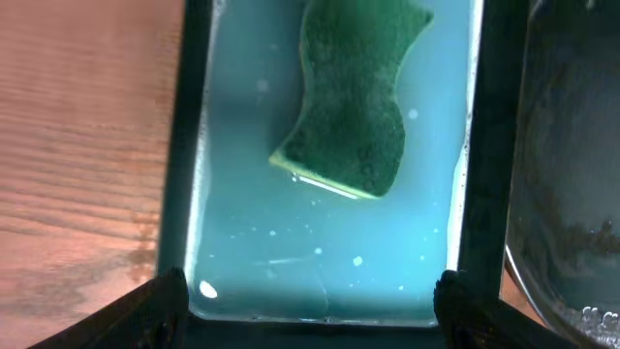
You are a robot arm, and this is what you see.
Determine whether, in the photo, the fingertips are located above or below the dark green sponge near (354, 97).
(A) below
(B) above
(A)
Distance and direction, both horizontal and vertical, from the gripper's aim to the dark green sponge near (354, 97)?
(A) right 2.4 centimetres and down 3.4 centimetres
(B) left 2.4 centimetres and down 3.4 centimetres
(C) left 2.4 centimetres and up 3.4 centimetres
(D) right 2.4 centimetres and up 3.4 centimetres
(D)
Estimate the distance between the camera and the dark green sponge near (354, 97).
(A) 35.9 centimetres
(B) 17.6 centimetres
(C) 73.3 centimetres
(B)
